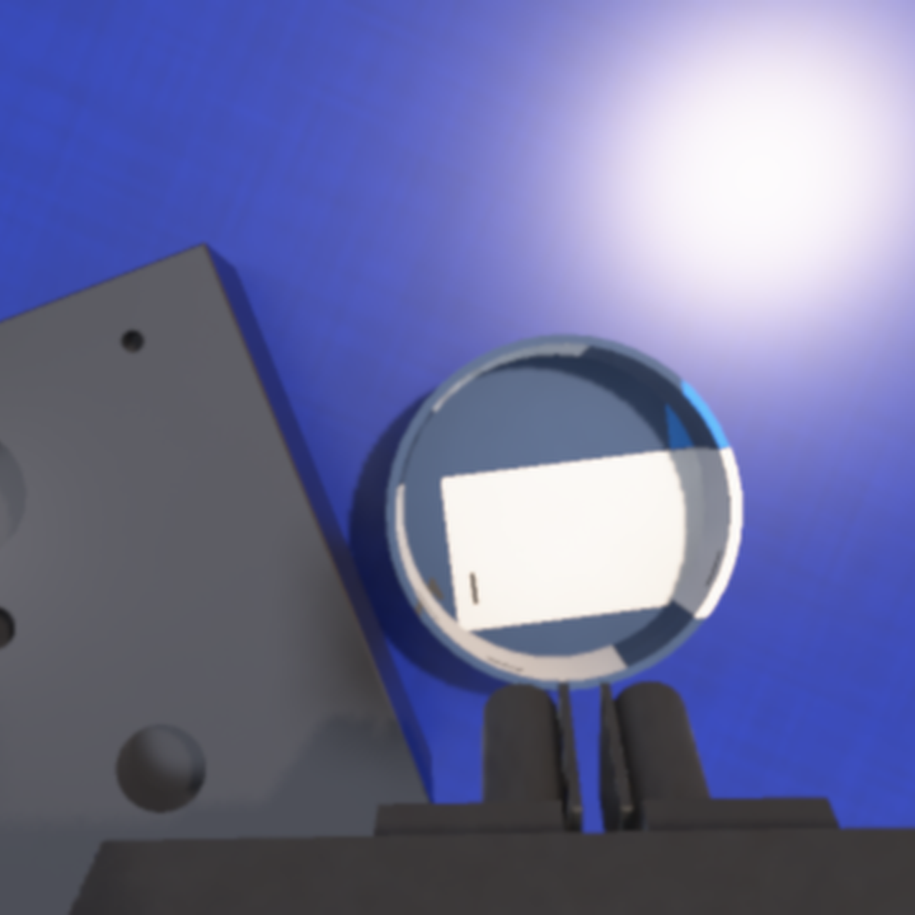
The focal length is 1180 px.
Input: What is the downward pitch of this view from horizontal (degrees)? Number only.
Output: 87
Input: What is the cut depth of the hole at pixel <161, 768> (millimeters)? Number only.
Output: 12
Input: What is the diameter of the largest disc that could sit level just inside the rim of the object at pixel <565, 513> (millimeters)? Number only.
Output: 69
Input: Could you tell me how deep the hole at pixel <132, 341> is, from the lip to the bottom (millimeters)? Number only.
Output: 8
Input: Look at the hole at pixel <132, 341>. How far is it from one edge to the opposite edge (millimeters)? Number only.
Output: 4
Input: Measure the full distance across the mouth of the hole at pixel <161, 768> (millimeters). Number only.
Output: 17
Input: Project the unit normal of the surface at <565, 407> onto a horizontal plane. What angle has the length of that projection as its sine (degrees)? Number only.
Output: 0
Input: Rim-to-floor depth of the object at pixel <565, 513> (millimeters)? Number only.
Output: 18
